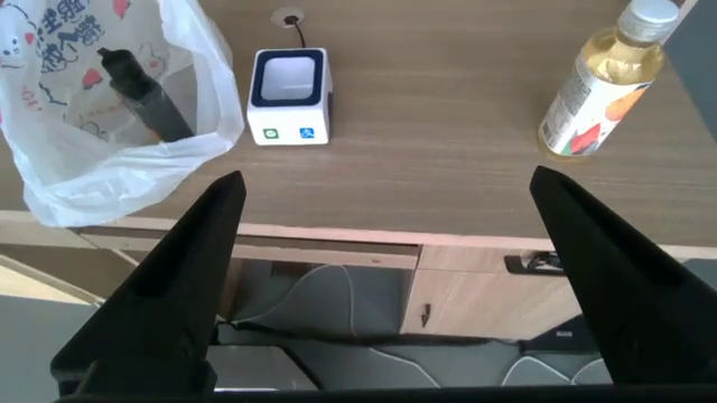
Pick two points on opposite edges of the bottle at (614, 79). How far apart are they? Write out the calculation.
Physical size ≈ 7.4 cm
Edge pixels: (580, 51), (638, 99)
Size in pixels = sqrt((638 - 580)^2 + (99 - 51)^2) = 75 px
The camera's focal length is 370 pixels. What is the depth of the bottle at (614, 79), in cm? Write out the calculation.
Depth = focal length * physical size / size in pixels = 370 * 7.4 / 75 = 36.5 cm
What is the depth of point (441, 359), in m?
1.013
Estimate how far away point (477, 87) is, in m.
0.523
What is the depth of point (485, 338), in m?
1.038
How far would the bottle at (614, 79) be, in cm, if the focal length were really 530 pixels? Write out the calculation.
Depth = focal length * physical size / size in pixels = 530 * 7.4 / 75 = 52.3 cm
